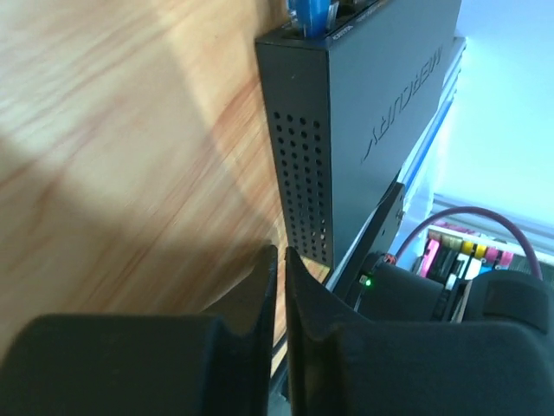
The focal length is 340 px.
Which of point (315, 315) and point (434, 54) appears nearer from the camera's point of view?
point (315, 315)

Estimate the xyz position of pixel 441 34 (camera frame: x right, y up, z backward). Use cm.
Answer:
(8.4, 9.3, -17.7)

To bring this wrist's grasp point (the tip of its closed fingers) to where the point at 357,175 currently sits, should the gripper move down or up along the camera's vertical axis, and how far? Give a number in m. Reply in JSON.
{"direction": "up", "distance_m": 0.035}

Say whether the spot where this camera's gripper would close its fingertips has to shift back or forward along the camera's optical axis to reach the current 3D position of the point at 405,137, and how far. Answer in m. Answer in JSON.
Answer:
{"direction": "forward", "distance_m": 0.036}

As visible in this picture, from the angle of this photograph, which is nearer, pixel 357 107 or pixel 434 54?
pixel 357 107

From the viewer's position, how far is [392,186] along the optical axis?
0.282m

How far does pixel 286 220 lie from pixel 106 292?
0.082 meters

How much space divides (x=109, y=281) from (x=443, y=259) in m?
4.051

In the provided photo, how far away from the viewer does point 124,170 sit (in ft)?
0.253

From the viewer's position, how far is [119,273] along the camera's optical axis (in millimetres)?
86

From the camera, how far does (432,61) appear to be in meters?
0.181

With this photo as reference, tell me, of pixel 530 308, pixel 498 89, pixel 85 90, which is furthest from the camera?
pixel 498 89

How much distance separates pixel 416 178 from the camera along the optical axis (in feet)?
1.209

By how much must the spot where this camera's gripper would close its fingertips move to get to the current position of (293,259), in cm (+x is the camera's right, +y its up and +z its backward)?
(0.5, 0.2, 1.8)

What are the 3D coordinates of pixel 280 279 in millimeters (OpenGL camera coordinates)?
(-1, -34, -167)

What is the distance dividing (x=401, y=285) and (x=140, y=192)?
8.43 inches

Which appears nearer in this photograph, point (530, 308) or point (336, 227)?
point (336, 227)

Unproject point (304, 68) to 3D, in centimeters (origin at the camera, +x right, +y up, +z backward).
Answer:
(0.6, 4.0, -9.6)

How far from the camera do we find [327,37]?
0.309 feet

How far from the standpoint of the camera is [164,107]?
0.081m

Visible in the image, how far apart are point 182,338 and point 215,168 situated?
0.247 ft

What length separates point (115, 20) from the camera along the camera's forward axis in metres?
0.065

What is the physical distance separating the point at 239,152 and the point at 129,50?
0.153ft

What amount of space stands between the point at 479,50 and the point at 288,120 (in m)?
0.388

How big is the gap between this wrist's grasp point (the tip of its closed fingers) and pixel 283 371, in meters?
0.107

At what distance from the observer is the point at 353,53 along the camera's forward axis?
0.101m

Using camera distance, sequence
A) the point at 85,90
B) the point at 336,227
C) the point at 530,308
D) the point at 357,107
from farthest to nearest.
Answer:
the point at 530,308
the point at 336,227
the point at 357,107
the point at 85,90
